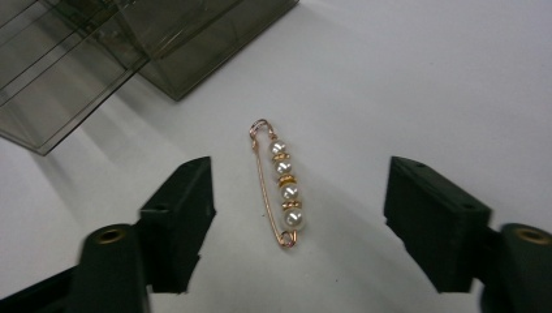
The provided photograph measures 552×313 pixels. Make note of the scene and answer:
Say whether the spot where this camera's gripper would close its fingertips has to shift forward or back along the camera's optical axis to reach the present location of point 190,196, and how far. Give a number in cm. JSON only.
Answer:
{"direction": "back", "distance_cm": 3.7}

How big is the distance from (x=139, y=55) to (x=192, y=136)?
0.055 m

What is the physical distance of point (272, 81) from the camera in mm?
195

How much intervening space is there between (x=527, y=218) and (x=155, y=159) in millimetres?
196

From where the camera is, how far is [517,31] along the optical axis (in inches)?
7.32

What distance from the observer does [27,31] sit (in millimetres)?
274

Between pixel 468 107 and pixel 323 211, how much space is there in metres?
0.105

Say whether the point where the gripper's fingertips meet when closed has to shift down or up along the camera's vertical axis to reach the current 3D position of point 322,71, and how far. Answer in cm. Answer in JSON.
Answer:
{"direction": "up", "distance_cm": 6.4}

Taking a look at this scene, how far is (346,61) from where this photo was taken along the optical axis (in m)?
0.194

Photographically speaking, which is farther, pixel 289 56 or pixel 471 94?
pixel 289 56

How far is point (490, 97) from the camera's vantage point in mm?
163

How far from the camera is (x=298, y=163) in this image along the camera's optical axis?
6.27 inches

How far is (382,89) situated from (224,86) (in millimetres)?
105

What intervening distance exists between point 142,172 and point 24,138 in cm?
5.8

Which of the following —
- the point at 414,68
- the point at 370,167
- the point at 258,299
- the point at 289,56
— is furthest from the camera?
the point at 289,56

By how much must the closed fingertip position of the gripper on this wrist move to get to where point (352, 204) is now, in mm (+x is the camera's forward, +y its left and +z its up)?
(30, -30, -18)

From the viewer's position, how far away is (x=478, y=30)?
0.629 ft

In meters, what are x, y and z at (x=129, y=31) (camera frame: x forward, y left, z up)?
(0.147, 0.076, 0.065)

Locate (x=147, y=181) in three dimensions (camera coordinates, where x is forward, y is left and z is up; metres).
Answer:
(0.167, 0.075, -0.015)

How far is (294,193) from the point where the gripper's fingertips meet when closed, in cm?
3.4

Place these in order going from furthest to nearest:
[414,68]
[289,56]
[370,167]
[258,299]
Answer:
[289,56] → [414,68] → [370,167] → [258,299]

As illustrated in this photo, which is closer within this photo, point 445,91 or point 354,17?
point 445,91

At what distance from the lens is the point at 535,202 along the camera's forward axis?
13.1 cm

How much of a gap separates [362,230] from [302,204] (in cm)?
3.2

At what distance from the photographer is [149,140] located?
18.3 centimetres

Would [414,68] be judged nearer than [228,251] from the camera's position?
No

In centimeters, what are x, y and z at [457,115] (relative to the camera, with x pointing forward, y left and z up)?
(16.0, -10.4, 2.3)
